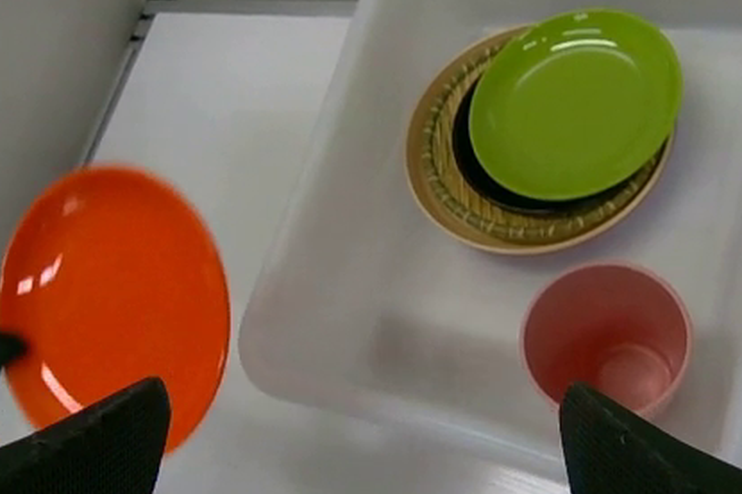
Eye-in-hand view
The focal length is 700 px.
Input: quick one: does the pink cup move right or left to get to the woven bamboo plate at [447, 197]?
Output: left
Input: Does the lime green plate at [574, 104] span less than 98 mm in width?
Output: no
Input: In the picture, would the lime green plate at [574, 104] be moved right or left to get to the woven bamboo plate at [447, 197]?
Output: left
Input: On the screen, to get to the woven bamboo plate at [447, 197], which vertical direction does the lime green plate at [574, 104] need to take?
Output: down
